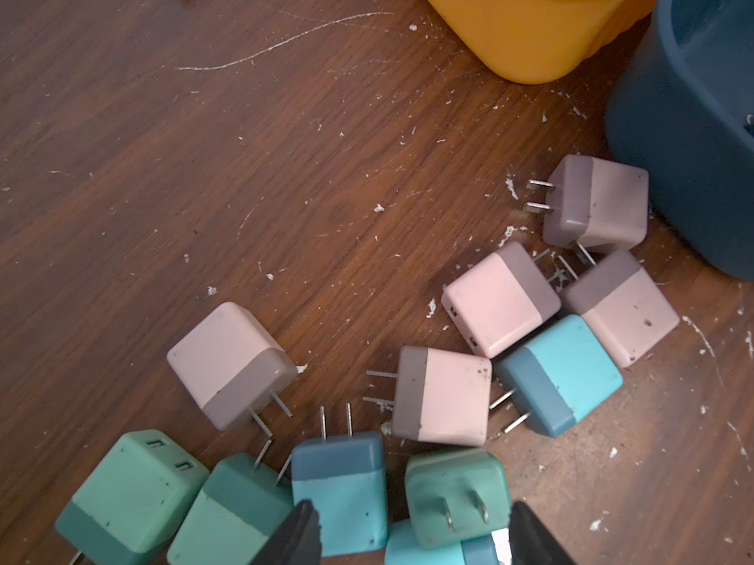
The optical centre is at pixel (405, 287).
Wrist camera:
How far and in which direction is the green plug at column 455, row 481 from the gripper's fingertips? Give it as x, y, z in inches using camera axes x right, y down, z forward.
(0.7, 0.4, 1.6)
